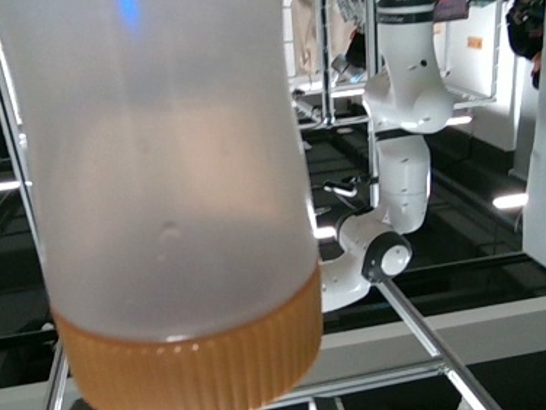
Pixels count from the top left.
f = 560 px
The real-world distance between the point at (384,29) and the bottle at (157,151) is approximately 44.4 inches.
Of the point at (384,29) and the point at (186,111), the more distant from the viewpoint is the point at (384,29).
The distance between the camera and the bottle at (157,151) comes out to 3.6 inches.
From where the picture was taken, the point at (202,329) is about 3.8 inches away.
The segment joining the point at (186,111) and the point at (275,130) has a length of 0.7 inches.
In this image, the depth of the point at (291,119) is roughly 4.1 inches.
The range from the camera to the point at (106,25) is 3.2 inches.
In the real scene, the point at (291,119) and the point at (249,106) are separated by 0.5 inches, point to point.
